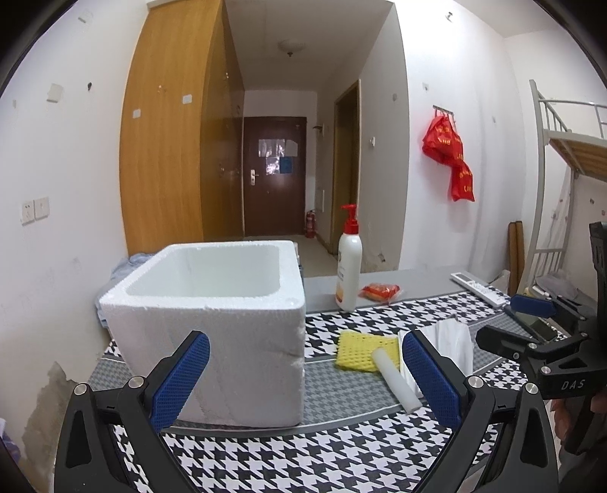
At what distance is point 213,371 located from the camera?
168mm

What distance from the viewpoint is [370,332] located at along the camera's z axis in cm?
37.8

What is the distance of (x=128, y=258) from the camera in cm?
125.6

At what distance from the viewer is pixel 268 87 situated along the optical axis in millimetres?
2952

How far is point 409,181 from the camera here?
1.305 m

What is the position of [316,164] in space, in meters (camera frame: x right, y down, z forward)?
(0.182, -1.632, 3.590)

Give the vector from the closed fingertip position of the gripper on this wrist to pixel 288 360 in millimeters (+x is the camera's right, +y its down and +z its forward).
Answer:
(-13, 41, 43)

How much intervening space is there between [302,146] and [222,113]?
81.46 inches

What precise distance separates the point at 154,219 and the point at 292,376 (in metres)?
1.456

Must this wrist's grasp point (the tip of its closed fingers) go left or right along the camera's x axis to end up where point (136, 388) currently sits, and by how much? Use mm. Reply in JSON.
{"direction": "left", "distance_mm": 60}

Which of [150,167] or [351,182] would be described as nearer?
[150,167]

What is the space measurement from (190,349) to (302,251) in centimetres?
306.2

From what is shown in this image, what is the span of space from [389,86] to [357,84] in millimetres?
628

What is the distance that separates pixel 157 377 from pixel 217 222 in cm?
183.2

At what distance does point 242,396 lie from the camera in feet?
0.601

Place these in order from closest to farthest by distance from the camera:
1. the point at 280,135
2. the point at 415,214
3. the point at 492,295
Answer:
the point at 492,295
the point at 415,214
the point at 280,135

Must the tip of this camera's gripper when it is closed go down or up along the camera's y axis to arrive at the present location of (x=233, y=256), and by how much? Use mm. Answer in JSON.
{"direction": "up", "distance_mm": 44}

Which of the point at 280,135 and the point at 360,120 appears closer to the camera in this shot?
the point at 360,120

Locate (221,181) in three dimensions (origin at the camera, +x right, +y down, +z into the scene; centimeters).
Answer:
(-74.0, -72.8, 188.0)

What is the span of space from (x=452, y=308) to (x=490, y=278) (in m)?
1.978

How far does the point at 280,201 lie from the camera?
3.772 metres

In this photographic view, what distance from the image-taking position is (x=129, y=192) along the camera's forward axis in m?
1.128

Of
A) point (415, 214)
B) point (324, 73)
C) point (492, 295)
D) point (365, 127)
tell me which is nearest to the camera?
point (492, 295)

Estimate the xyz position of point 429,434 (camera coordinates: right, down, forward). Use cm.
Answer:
(14.0, 19.3, 18.3)

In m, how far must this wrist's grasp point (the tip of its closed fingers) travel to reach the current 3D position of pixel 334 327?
0.281

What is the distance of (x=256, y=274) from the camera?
0.307m

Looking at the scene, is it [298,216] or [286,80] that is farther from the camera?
[298,216]
